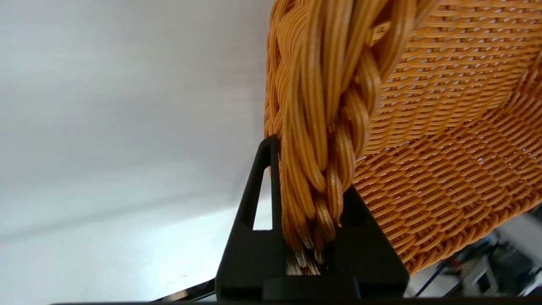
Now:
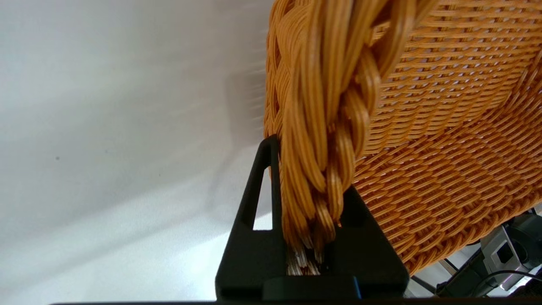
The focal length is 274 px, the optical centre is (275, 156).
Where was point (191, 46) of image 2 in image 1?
[259, 26]
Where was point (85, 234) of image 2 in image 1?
[134, 173]
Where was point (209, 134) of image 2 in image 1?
[253, 104]
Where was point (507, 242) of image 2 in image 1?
[487, 271]
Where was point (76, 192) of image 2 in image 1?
[140, 130]
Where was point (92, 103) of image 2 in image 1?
[177, 55]
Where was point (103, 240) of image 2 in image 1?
[144, 183]
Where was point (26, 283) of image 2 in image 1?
[75, 208]
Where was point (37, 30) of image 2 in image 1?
out of view
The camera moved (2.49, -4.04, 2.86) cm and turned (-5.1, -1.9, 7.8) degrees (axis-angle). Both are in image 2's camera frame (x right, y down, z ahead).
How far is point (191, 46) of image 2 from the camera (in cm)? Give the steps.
Same point in image 1: (259, 26)
Lens distortion: small
Without the rotation = (259, 26) rotated by (5.1, 1.9, -7.8) degrees = (248, -2)
Shift in x = 248 - 191 = 57 px
Pixels from centre = 248 - 275 = -27 px
Depth = (focal length * move right - pixels from centre * move ahead) / shift = (274 * 2.49 - (-27) * 2.86) / 57 = (682.26 - (-77.22)) / 57 = 759.48 / 57 = 13.3 cm
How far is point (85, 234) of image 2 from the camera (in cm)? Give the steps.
Same point in image 1: (134, 173)
Lens distortion: small
Without the rotation = (134, 173) rotated by (5.1, 1.9, -7.8) degrees = (148, 167)
Shift in y = 167 - 234 = -67 px
Pixels from centre = 167 - 156 = 11 px
Depth = (focal length * move down - pixels from centre * move ahead) / shift = (274 * (-4.04) - 11 * 2.86) / (-67) = (-1106.96 - 31.46) / (-67) = -1138.42 / (-67) = 17.0 cm
